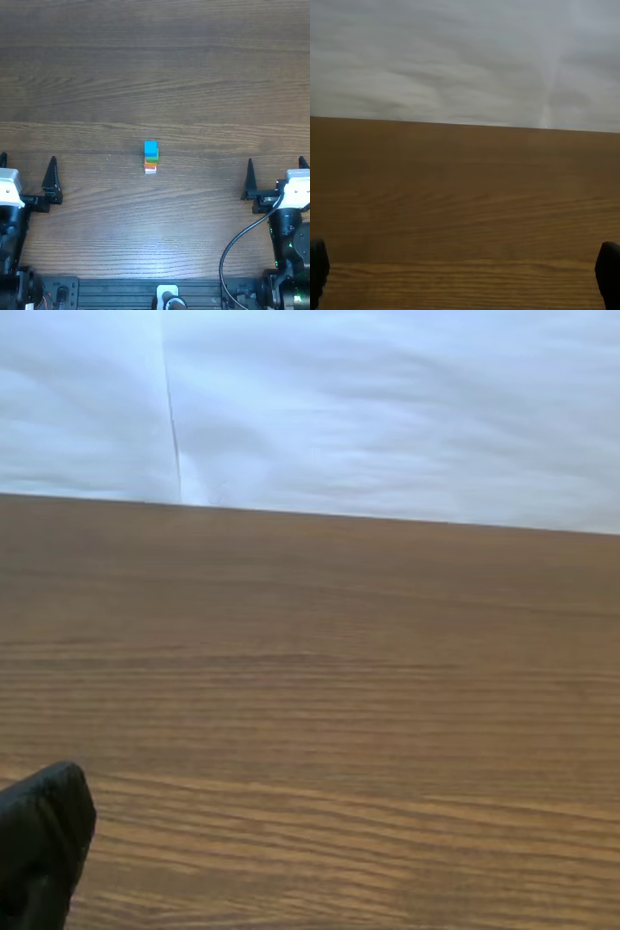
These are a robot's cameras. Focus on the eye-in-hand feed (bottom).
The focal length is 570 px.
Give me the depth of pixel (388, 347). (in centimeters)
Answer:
I'd estimate 53.7 cm.
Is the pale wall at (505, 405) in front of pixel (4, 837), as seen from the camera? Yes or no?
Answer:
No
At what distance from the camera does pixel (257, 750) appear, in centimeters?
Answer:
Roughly 34.0 cm.
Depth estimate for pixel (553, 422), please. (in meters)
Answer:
Somewhere near 0.552 m.
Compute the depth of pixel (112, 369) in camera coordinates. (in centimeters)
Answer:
About 58.6 cm from the camera.
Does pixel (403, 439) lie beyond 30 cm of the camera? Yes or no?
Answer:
Yes
